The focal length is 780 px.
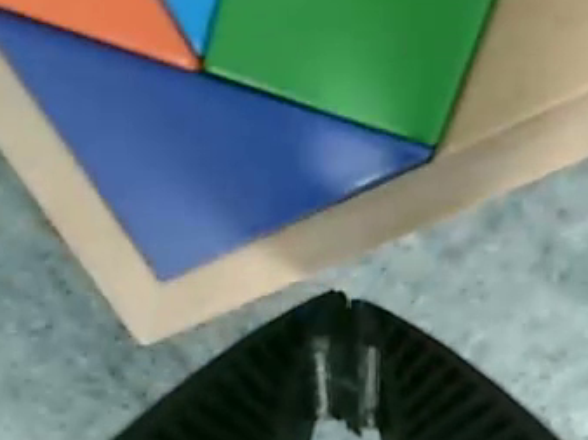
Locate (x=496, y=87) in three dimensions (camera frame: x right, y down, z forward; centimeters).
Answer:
(2.9, -1.9, 11.0)

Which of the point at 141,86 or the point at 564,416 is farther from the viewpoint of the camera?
the point at 564,416

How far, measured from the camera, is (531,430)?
0.09m

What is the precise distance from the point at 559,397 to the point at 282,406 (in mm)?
63

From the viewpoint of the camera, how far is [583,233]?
126mm

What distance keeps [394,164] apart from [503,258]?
0.092 feet

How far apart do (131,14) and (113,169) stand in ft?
0.09

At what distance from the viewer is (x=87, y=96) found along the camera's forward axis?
0.12 m

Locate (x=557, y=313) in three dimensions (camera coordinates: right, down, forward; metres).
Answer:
(0.046, 0.017, 0.134)

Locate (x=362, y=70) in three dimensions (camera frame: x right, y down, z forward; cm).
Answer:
(1.0, -2.1, 11.0)

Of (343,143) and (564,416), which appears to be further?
(564,416)

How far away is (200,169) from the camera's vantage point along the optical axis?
4.91 inches

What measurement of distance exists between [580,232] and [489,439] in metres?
0.05

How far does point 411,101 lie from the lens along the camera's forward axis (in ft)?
0.36

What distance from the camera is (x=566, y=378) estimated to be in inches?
5.47

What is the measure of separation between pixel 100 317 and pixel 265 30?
0.210 ft

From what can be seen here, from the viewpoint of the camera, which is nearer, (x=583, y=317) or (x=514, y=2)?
(x=514, y=2)

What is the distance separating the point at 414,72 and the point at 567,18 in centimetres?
2.3

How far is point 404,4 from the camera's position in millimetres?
105

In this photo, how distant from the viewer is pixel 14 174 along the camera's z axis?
13.6 cm

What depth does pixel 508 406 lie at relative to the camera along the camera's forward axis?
0.320 ft
